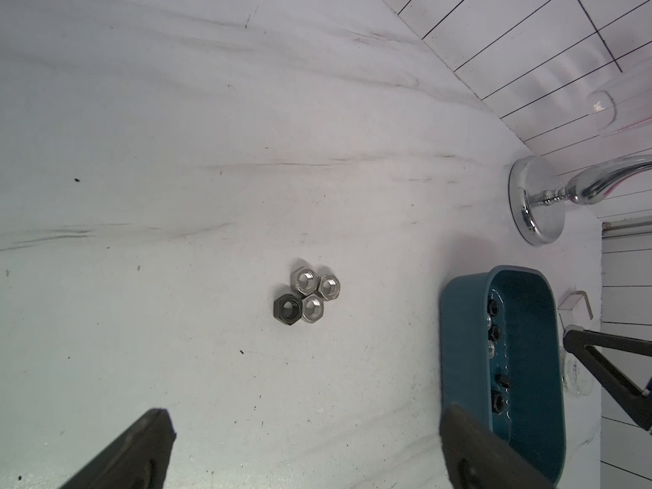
I need the shiny hexagonal nut at pixel x=304, y=277 at the teal storage box at pixel x=497, y=306. Do I move it left or right in the picture?
Answer:
right
From the camera's view, to reach the black nut at pixel x=287, y=309, which way must the teal storage box at pixel x=497, y=306 travel horizontally?
Answer:
left
From the camera's point of view, does the teal storage box at pixel x=497, y=306 need to move closer or farther to get to the shiny hexagonal nut at pixel x=304, y=277?
Answer:
closer
With respect to the black nut at pixel x=287, y=309, where is the teal storage box at pixel x=497, y=306 in depth from the camera: closer or farther?
Answer:
farther
